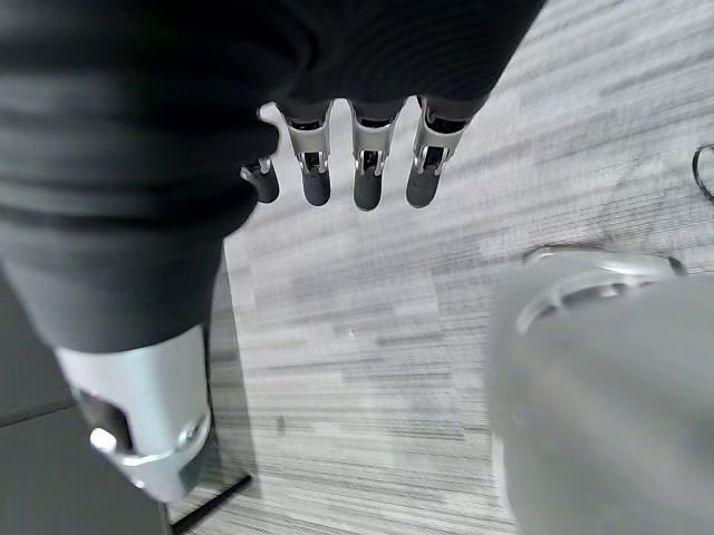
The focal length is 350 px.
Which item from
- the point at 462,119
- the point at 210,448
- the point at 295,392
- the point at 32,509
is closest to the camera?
the point at 462,119

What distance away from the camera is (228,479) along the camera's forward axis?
952 mm

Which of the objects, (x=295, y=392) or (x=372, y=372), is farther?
(x=295, y=392)

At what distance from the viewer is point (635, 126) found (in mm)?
466

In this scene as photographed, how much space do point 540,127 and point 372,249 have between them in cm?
32.3

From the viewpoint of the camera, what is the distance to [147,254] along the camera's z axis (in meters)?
0.061

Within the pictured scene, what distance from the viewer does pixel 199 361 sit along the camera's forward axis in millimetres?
80

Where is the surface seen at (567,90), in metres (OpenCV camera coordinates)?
(0.322, -0.275, 0.502)

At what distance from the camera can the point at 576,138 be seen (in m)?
0.499

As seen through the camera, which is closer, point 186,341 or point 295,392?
point 186,341

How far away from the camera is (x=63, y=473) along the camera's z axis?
0.575 metres

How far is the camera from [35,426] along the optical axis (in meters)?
0.554

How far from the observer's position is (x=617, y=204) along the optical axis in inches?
18.87

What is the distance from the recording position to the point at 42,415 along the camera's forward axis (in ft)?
1.859

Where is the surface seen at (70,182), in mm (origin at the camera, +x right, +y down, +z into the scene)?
(-41, -15, 54)

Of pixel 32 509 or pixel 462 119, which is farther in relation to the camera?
pixel 32 509

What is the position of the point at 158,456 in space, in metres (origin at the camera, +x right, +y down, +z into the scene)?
(-0.038, 0.036, 0.075)

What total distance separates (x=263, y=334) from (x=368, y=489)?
40.2cm

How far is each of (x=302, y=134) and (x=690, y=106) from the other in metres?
0.567

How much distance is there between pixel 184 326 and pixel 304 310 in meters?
0.703

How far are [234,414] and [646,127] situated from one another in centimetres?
98.1

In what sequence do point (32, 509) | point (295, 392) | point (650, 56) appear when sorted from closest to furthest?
point (650, 56)
point (32, 509)
point (295, 392)

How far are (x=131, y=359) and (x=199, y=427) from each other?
0.081 feet
